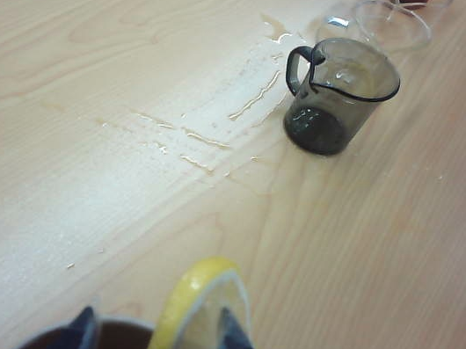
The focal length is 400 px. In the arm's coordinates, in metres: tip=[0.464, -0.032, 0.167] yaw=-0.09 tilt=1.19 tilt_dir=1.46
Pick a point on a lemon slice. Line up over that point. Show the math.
Lemon slice: pixel (185, 346)
Where the gripper would land: (155, 332)
Error right in the image ≈ 0.008 m
Error up in the image ≈ -0.001 m
Image right, in the arm's axes = (cos(yaw), sin(yaw)) = (cos(-0.09), sin(-0.09)) = (0.996, -0.090)
Image up, in the arm's axes = (-sin(yaw), cos(yaw)) = (0.090, 0.996)
Move = error right × image right + error up × image up = 0.008 × (0.996, -0.090) + (-0.001) × (0.090, 0.996) = (0.008, -0.002) m
New position = tip + move = (0.464, -0.032) + (0.008, -0.002) = (0.472, -0.034) m
Length of the move = √(0.008² + (-0.002)²) = 0.008 m
Already lined up (within 0.02 m)? 0.008 < 0.02, so yes
